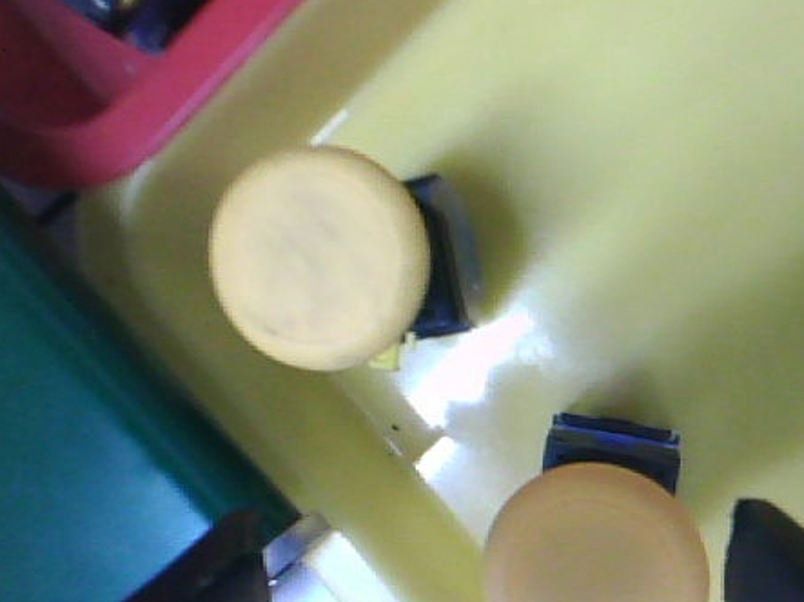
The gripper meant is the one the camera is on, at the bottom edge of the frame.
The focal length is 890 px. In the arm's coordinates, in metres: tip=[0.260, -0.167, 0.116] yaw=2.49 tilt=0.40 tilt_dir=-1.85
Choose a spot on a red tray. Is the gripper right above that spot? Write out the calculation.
Red tray: pixel (53, 100)
Going straight down, the gripper lands at: (544, 527)
Offset right in the image ≈ -0.125 m
Offset up in the image ≈ 0.092 m
Image right, in the arm's axes = (cos(yaw), sin(yaw)) = (cos(2.49), sin(2.49)) = (-0.795, 0.606)
Image up, in the arm's axes = (-sin(yaw), cos(yaw)) = (-0.606, -0.795)
Move = offset right * image right + offset up * image up = -0.125 * (-0.795, 0.606) + 0.092 * (-0.606, -0.795) = (0.044, -0.149) m
Goal = tip + move = (0.260, -0.167) + (0.044, -0.149) = (0.304, -0.316) m
Distance to move = sqrt(0.044^2 + (-0.149)^2) = 0.155 m
Lined up (within 0.02 m)? 0.155 >= 0.02, so no
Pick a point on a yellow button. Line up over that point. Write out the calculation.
Yellow button: pixel (320, 252)
Going straight down, the gripper lands at: (544, 527)
Offset right in the image ≈ -0.037 m
Offset up in the image ≈ 0.046 m
Image right, in the arm's axes = (cos(yaw), sin(yaw)) = (cos(2.49), sin(2.49)) = (-0.795, 0.606)
Image up, in the arm's axes = (-sin(yaw), cos(yaw)) = (-0.606, -0.795)
Move = offset right * image right + offset up * image up = -0.037 * (-0.795, 0.606) + 0.046 * (-0.606, -0.795) = (0.002, -0.059) m
Goal = tip + move = (0.260, -0.167) + (0.002, -0.059) = (0.262, -0.226) m
Distance to move = sqrt(0.002^2 + (-0.059)^2) = 0.059 m
Lined up to begin with (within 0.02 m)? 0.059 >= 0.02, so no
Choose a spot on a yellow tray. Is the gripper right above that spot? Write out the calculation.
Yellow tray: pixel (666, 109)
Going straight down, the gripper lands at: (544, 527)
Offset right in the image ≈ 0.024 m
Offset up in the image ≈ 0.086 m
Image right, in the arm's axes = (cos(yaw), sin(yaw)) = (cos(2.49), sin(2.49)) = (-0.795, 0.606)
Image up, in the arm's axes = (-sin(yaw), cos(yaw)) = (-0.606, -0.795)
Move = offset right * image right + offset up * image up = 0.024 * (-0.795, 0.606) + 0.086 * (-0.606, -0.795) = (-0.071, -0.054) m
Goal = tip + move = (0.260, -0.167) + (-0.071, -0.054) = (0.189, -0.221) m
Distance to move = sqrt((-0.071)^2 + (-0.054)^2) = 0.089 m
Lined up (within 0.02 m)? 0.089 >= 0.02, so no
